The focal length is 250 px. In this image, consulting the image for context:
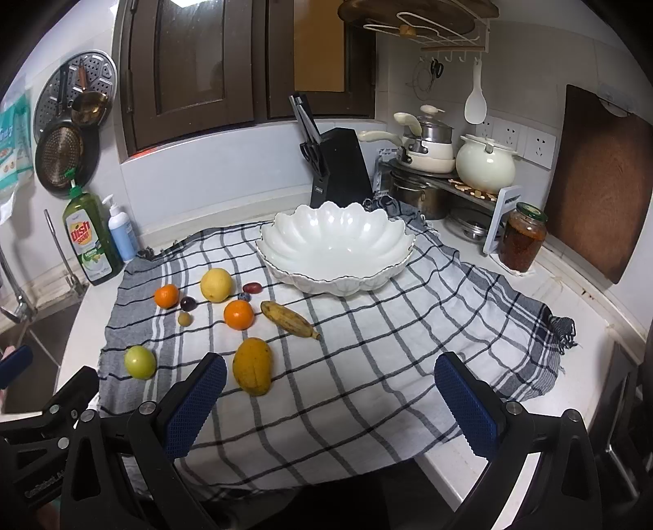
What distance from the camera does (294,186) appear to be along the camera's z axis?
2.262 feet

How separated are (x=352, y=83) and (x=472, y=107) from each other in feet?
1.260

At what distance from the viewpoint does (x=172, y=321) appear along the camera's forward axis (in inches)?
14.20

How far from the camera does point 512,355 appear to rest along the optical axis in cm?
30.0

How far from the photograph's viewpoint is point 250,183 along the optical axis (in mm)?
624

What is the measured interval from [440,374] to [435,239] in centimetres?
51.6

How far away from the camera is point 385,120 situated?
68.1 centimetres

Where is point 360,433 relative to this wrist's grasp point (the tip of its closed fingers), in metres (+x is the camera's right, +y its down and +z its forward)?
(0.033, 0.133, 0.112)

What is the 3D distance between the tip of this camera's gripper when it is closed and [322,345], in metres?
0.214

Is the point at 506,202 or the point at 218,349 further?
the point at 506,202

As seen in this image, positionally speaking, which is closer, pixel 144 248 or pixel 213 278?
pixel 213 278

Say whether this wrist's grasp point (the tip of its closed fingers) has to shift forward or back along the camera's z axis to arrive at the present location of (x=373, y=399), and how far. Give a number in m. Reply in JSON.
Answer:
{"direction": "forward", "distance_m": 0.142}

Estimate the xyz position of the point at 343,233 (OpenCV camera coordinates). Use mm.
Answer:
(29, -103, 549)

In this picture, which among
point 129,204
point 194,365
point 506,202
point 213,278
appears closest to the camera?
point 194,365

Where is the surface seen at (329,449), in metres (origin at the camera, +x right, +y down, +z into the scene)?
(0.000, 0.181, 0.227)

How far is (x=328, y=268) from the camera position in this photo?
18.79 inches

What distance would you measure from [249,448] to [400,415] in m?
0.175

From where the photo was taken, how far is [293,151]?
62.3cm

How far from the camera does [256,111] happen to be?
22.01 inches

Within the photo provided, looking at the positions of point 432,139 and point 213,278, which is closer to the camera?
point 213,278

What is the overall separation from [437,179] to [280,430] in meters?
0.629

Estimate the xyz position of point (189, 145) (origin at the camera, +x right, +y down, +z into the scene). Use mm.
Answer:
(-346, -332, 484)

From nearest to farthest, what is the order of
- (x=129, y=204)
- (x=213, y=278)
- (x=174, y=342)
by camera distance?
(x=174, y=342), (x=213, y=278), (x=129, y=204)

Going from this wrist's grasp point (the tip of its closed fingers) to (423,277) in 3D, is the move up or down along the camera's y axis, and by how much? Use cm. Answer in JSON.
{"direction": "up", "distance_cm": 4.3}

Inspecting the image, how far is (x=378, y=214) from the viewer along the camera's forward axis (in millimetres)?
525

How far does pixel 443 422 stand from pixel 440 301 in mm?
216

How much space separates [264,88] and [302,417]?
29.54 inches
